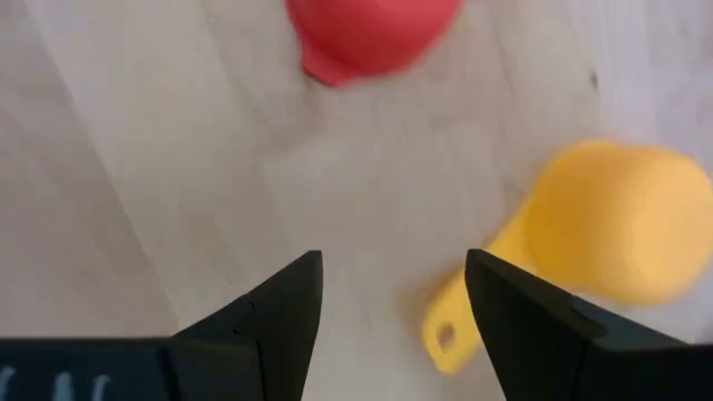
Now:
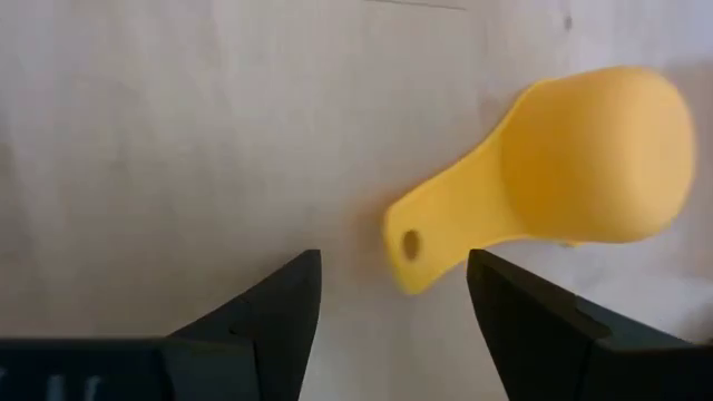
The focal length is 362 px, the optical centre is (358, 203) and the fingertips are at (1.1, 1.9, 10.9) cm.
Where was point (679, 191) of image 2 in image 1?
[695, 262]
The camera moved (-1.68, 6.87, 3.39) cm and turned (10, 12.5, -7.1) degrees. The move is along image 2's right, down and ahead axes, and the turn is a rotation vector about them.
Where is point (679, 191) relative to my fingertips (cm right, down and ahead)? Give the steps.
Match in image 1: (695, 262)
Lens distortion: small
With the camera's turn undone = (695, 262) rotated by (-10, -12.5, 7.1) degrees = (571, 348)
Shift in y = 348 − 191 = 157 px
Pixels from centre = 348 − 203 = 145 px
Depth = (focal length × move down − pixels from centre × move ahead) / shift = (362 × 6.87 − 145 × 3.39) / 157 = (2486.94 − 491.55) / 157 = 1995.39 / 157 = 12.7 cm
Right of the camera = (x − centre x) × depth / focal length = (679 − 358) × 12.7 / 362 = 11.3 cm
Down from the camera = (y − centre y) × depth / focal length = (191 − 203) × 12.7 / 362 = -0.4 cm
From the fingertips = (right, down, depth) − fingertips = (11.3, -0.4, 12.7) − (1.1, 1.9, 10.9) = (10.2, -2.3, 1.8) cm
Between the fingers? no
